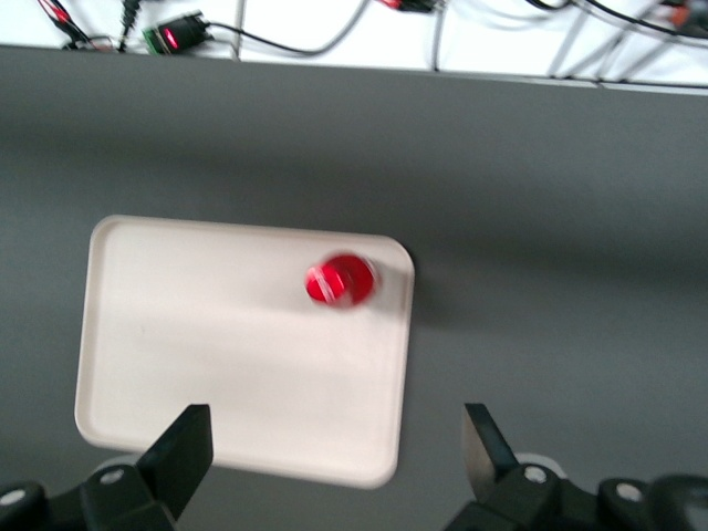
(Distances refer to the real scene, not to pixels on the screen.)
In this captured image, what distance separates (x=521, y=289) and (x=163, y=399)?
428 mm

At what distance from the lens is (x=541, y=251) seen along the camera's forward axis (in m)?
0.46

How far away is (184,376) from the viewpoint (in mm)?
496

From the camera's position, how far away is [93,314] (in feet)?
1.68

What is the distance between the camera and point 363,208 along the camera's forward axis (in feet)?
1.58

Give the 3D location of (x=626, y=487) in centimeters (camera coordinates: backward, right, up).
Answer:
(-8.8, 5.6, -4.6)

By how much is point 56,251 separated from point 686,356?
0.72 metres

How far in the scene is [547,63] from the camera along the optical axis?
47.1 cm

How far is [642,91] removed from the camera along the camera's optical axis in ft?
1.48

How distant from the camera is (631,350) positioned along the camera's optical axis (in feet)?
1.46

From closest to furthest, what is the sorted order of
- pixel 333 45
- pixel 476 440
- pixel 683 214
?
1. pixel 476 440
2. pixel 683 214
3. pixel 333 45

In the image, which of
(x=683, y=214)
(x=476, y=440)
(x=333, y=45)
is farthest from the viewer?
(x=333, y=45)

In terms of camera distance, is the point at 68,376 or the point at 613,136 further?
the point at 68,376

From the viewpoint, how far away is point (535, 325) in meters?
0.46

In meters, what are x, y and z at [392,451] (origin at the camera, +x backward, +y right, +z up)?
(-0.467, 0.036, -0.205)

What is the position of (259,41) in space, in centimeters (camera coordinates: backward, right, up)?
(-51.0, -12.0, 27.1)

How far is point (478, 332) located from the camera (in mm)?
462

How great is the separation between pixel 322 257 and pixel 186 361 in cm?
20.2

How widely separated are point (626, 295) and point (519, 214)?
0.14 meters

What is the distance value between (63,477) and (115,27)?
557 millimetres

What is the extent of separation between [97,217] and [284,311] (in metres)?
0.26

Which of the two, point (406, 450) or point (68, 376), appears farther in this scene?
point (68, 376)

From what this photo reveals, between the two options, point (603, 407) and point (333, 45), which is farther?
point (333, 45)
